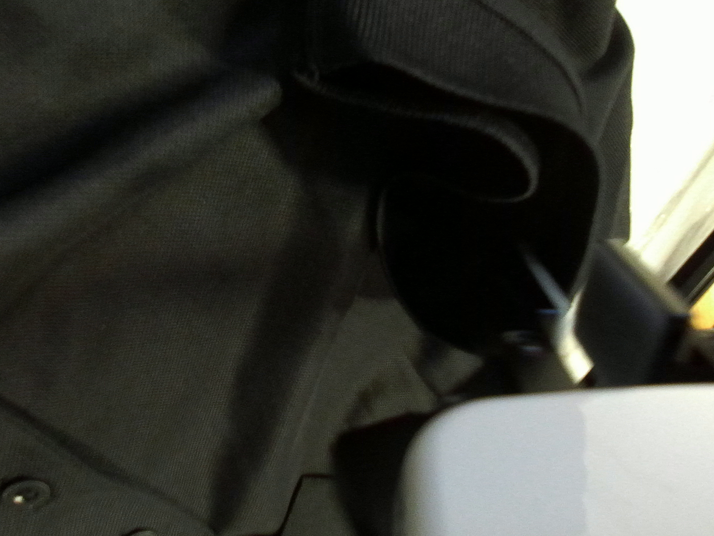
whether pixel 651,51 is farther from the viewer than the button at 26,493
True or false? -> true
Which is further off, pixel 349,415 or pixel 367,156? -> pixel 349,415
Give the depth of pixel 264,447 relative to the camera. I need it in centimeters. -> ~17.9 cm
